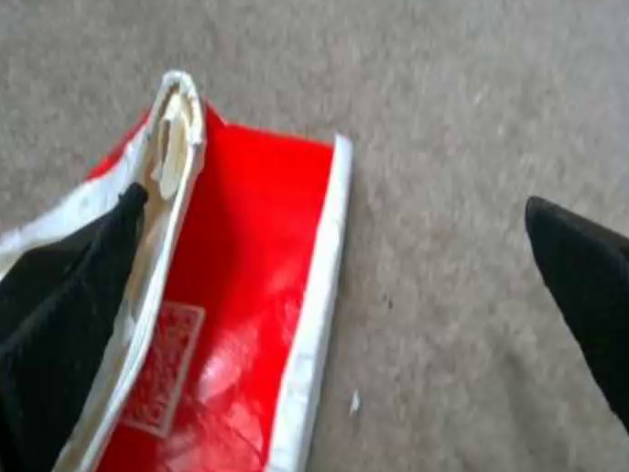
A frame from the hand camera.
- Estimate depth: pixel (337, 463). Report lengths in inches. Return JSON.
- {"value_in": 5.1}
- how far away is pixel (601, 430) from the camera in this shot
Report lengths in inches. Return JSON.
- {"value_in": 5.6}
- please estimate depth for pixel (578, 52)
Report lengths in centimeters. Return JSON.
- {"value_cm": 23.1}
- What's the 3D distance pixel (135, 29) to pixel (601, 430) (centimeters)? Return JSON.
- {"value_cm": 21.8}
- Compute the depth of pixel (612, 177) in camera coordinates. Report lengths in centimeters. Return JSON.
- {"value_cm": 19.2}
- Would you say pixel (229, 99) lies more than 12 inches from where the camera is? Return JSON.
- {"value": false}
